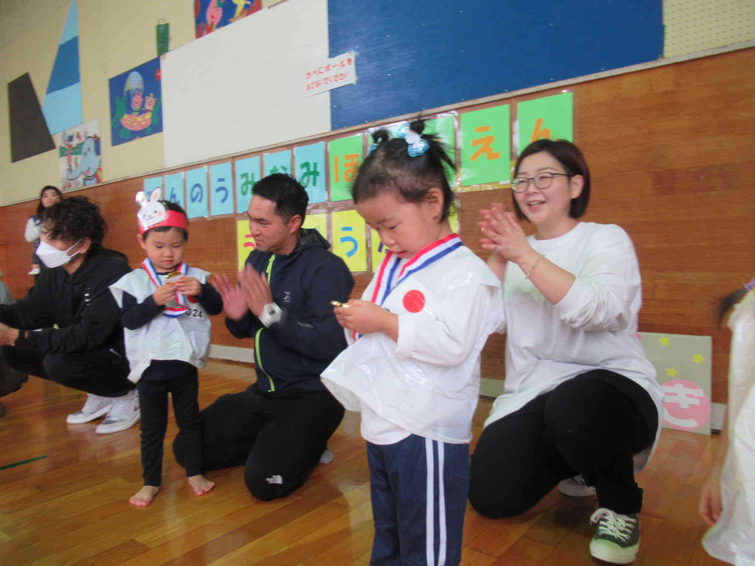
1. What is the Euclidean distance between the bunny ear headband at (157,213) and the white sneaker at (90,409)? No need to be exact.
108 cm
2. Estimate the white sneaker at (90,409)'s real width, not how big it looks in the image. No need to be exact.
10 cm
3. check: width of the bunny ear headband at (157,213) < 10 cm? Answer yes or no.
no
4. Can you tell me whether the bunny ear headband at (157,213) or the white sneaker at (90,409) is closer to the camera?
the bunny ear headband
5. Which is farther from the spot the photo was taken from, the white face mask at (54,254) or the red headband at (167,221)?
the white face mask
